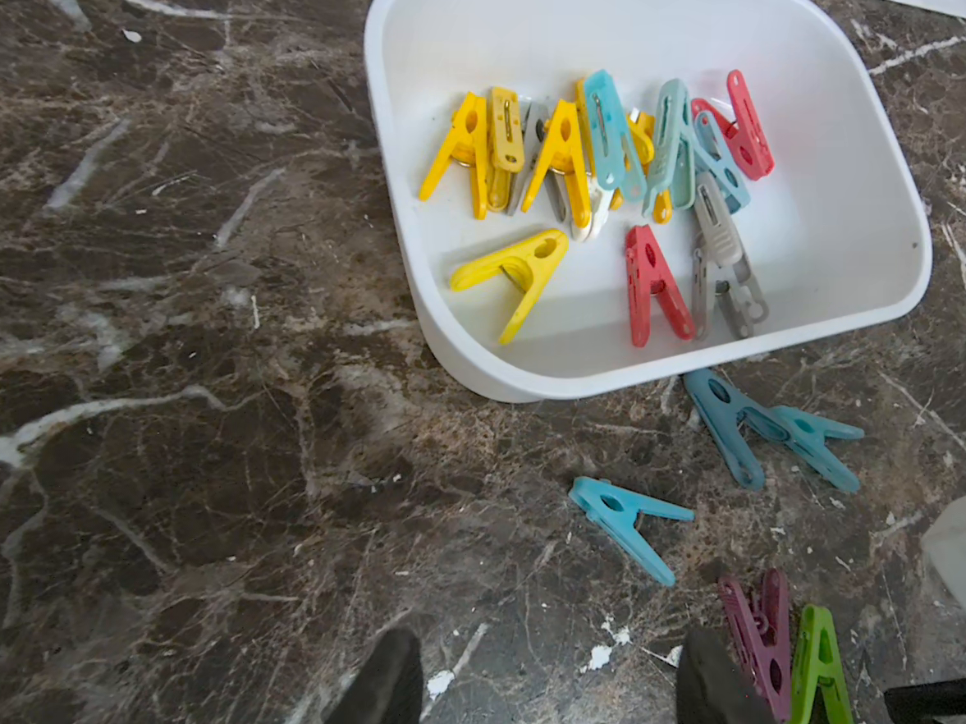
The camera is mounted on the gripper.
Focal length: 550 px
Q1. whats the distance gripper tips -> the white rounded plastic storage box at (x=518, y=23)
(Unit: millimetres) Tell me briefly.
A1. Something like 232 mm.

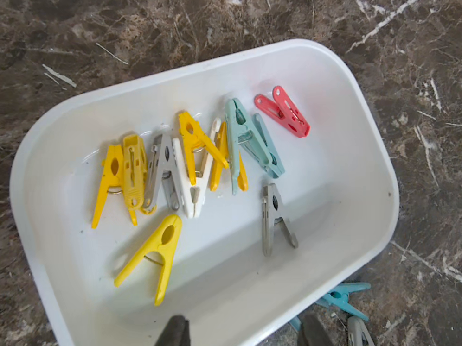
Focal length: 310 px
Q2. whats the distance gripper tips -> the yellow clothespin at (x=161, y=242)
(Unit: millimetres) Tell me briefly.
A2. Something like 138 mm.

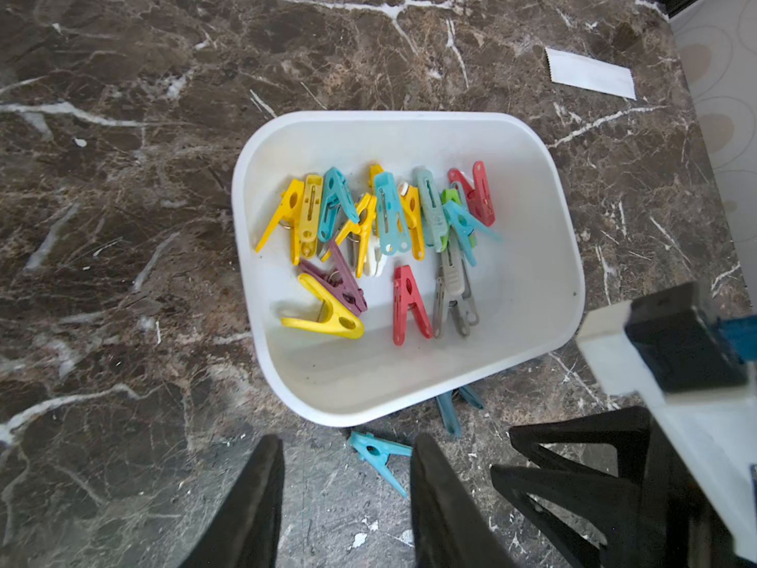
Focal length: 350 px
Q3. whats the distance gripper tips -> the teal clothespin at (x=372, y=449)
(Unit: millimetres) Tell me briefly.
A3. Something like 165 mm.

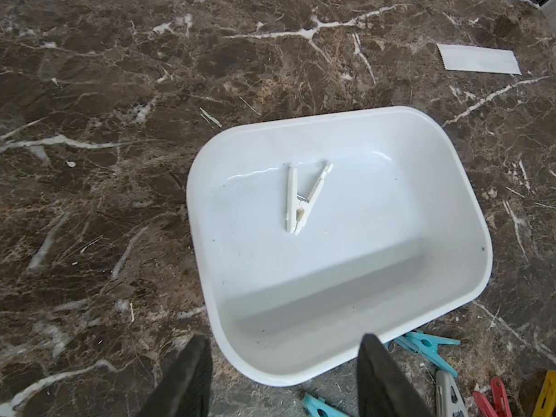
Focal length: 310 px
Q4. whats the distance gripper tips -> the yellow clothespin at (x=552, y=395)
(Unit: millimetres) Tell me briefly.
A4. Something like 373 mm.

